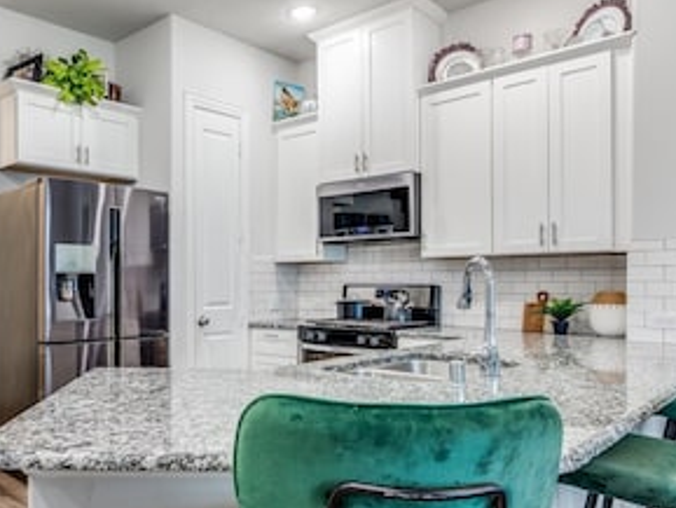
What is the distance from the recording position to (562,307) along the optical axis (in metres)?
3.49

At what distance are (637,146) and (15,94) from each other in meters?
3.21

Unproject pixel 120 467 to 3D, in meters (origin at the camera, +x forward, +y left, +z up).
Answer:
(0.96, 0.36, -0.35)

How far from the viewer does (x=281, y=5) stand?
3890mm

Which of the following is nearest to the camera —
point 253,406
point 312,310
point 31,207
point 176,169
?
point 253,406

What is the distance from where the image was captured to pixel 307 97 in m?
4.90

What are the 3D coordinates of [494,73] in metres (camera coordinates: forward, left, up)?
(3.69, -0.79, 0.96)

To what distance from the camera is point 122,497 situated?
3.96 feet

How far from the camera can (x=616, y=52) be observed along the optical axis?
3.37m

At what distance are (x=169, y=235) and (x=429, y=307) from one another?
1.72 m

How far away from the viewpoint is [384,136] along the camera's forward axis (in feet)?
13.1

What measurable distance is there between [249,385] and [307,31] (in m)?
3.20

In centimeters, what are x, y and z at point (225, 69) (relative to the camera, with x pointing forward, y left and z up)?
(428, 81, 127)

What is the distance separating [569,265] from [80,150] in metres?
2.91

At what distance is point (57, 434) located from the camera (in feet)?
3.51

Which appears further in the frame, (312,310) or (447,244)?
(312,310)

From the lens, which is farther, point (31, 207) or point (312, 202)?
point (312, 202)

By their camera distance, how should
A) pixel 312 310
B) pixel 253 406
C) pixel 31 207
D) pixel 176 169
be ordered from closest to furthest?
pixel 253 406
pixel 31 207
pixel 176 169
pixel 312 310

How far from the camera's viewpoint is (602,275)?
370cm

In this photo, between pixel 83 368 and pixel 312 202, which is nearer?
pixel 83 368

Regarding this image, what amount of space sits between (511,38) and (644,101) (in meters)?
1.06

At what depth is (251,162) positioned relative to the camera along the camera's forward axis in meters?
4.46

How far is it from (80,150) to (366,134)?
1.79 metres
